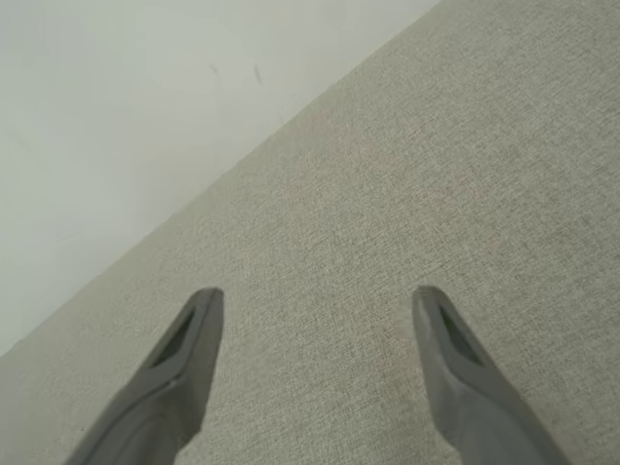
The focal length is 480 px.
Is it more than 47 cm from the camera to the surface at x=307, y=327? -> no
is the surface at x=64, y=253 nearer to camera compared to the surface at x=239, y=307 -> no
Which of the surface at x=212, y=337 or the surface at x=355, y=86 is the shorter distance from the camera? -> the surface at x=212, y=337
